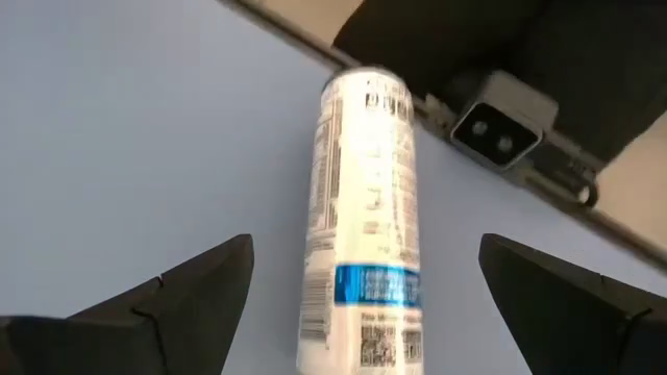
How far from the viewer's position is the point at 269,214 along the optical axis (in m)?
0.23

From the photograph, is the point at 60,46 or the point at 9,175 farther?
the point at 60,46

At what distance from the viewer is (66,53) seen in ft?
0.85

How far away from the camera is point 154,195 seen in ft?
0.74

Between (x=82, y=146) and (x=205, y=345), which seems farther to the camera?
(x=82, y=146)

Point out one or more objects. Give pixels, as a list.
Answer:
- can (364, 208)

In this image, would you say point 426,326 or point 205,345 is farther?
point 426,326

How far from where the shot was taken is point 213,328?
0.08 metres

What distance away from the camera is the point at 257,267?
8.56 inches

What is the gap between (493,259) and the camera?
100 mm

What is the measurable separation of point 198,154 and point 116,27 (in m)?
0.14

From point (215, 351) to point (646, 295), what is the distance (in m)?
0.09

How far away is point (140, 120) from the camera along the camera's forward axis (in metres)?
0.24

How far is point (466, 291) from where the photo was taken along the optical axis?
0.747 ft

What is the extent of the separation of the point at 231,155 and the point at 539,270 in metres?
0.21

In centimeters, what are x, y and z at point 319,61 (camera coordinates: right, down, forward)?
(-1.4, -10.8, 28.3)

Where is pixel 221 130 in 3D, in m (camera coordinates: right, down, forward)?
(-0.085, -0.045, 0.250)

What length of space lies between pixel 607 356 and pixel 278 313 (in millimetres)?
176
